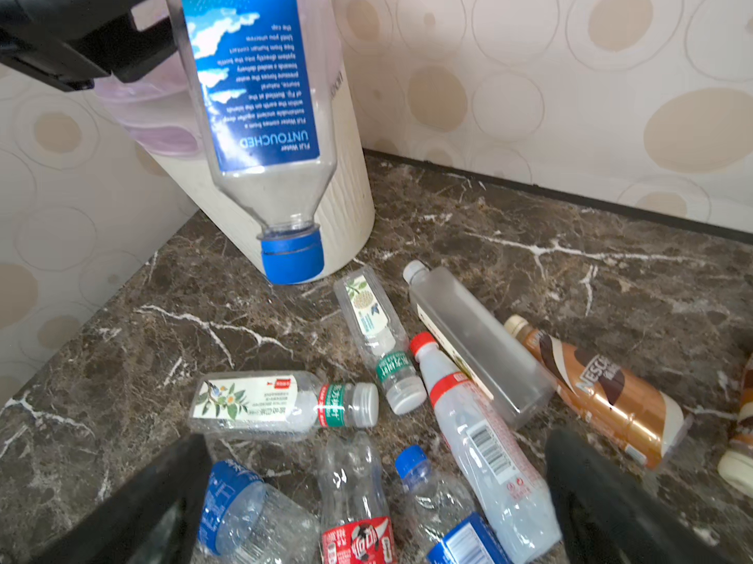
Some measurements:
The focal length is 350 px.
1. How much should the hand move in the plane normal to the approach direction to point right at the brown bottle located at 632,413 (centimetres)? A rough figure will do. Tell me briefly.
Shift 21 centimetres right and 16 centimetres down.
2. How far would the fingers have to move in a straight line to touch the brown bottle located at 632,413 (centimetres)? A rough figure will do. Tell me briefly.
It's 30 centimetres.
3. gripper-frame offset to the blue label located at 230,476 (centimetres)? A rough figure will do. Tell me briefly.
That's 14 centimetres left, 25 centimetres down and 15 centimetres forward.
